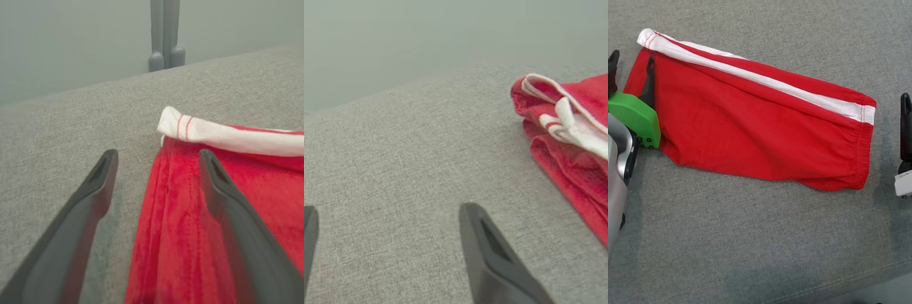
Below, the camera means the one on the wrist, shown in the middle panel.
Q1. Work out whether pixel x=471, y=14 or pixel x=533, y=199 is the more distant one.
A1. pixel x=471, y=14

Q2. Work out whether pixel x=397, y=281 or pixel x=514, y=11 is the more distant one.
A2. pixel x=514, y=11

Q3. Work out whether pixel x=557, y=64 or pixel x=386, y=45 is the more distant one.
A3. pixel x=386, y=45

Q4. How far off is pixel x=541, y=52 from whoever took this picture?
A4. 38.0 centimetres

